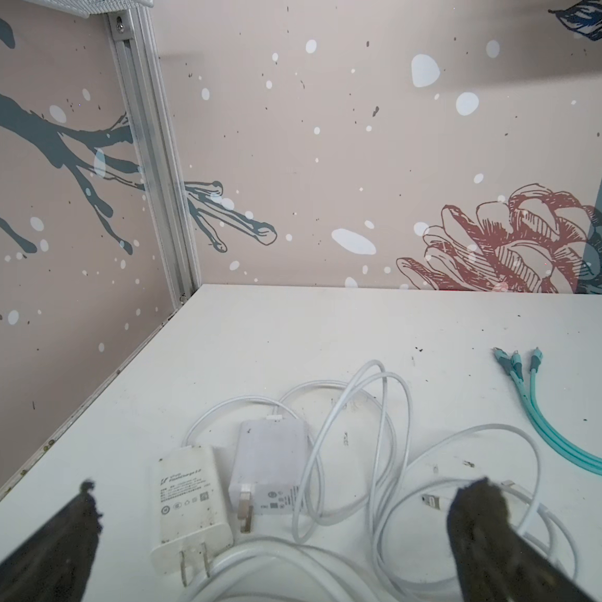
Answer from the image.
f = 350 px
Prompt: side-to-side offset of the white charger near column 189, row 507 from fingertips
Report lengths in centimetres. No need to be exact.
Response: 5 centimetres to the left

Prompt: Along the approach direction, how far is the white charger near column 189, row 507 past the fingertips, in centimetres? No need to be exact.
Response: 8 centimetres

